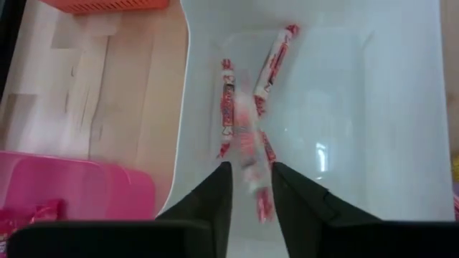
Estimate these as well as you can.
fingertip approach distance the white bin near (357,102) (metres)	0.082
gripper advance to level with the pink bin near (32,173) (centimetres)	11.2
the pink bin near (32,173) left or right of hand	left
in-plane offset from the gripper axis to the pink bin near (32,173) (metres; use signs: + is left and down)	[0.217, 0.067]
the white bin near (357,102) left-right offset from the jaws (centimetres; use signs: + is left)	-8.9
